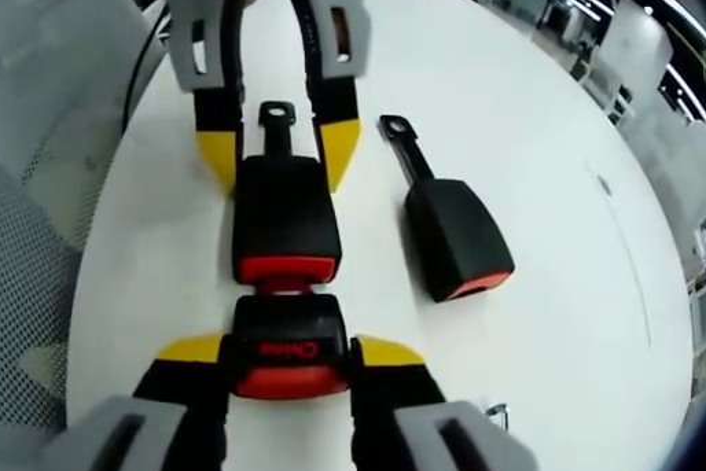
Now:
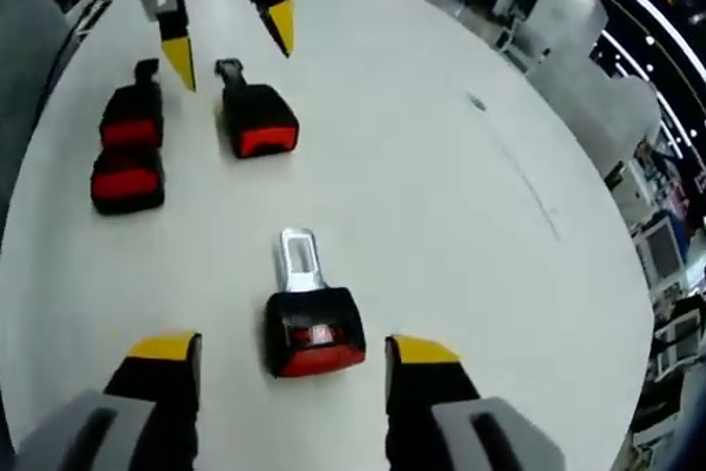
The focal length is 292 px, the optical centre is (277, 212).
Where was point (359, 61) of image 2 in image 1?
[513, 127]
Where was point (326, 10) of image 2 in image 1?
[455, 44]
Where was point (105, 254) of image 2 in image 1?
[245, 451]
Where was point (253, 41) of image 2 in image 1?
[403, 85]
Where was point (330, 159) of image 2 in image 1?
[518, 295]
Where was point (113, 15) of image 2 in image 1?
hidden
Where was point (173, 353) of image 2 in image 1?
on the gripper
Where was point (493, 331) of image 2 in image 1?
out of view
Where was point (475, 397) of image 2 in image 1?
on the gripper
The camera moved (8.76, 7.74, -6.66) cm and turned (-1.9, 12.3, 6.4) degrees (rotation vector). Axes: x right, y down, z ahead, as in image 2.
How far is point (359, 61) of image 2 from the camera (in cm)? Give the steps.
Match in image 1: (513, 127)
Lens distortion: too large to triangulate
Depth by eye ~ 35.7 cm
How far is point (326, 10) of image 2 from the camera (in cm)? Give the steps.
Match in image 1: (455, 44)
Lens distortion: too large to triangulate
Depth by eye ~ 47.7 cm
